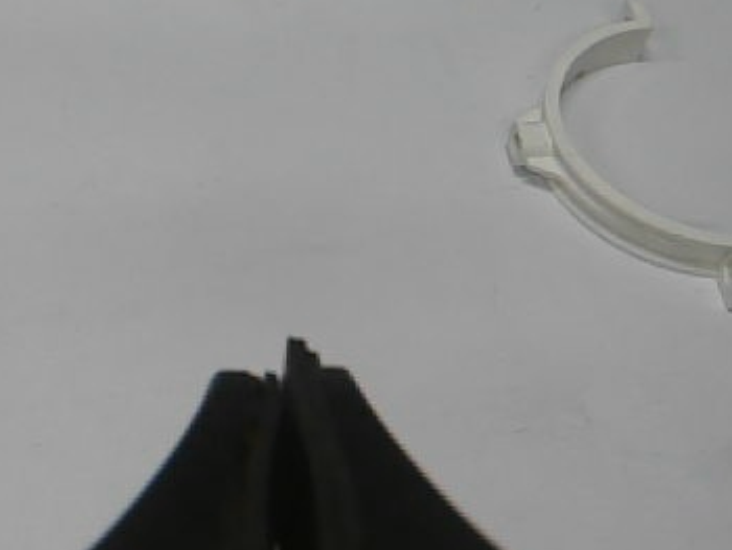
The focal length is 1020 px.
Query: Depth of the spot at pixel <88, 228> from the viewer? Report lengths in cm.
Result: 37.8 cm.
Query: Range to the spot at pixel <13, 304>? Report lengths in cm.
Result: 35.6 cm.
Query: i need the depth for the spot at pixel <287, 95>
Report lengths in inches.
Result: 16.9 in.
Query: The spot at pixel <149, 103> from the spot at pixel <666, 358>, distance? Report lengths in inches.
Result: 8.8 in.
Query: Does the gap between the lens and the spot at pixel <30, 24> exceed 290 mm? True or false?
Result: True.
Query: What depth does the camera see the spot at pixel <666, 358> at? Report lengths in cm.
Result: 38.0 cm.
